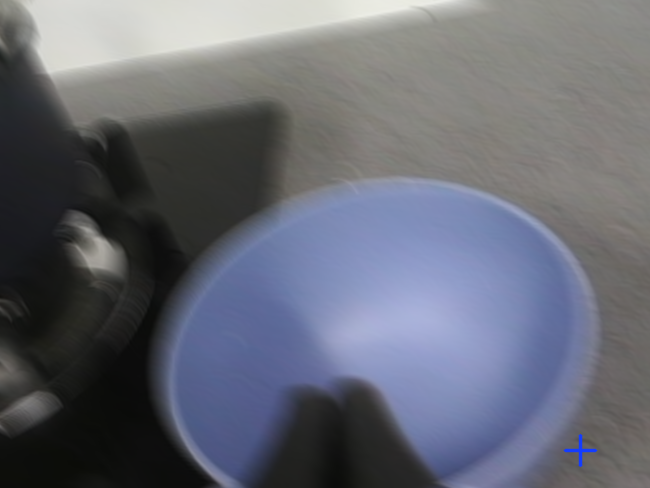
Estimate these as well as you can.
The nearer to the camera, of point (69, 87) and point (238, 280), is point (238, 280).
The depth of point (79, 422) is 36 cm.
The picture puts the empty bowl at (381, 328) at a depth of 35 cm.
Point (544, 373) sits 29 cm from the camera.
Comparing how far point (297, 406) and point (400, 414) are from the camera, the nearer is point (297, 406).
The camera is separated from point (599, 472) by 29 cm.
